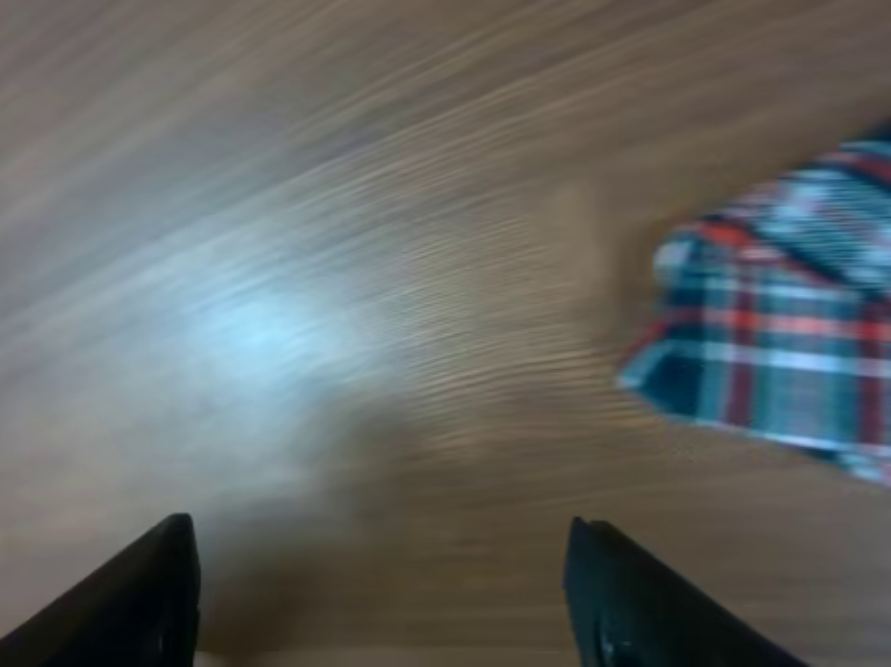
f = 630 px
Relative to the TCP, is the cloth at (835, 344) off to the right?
yep
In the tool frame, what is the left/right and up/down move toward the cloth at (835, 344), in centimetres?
Right: 13.8 centimetres, then down: 2.0 centimetres.
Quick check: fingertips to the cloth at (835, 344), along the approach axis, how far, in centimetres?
Approx. 10.6 centimetres.
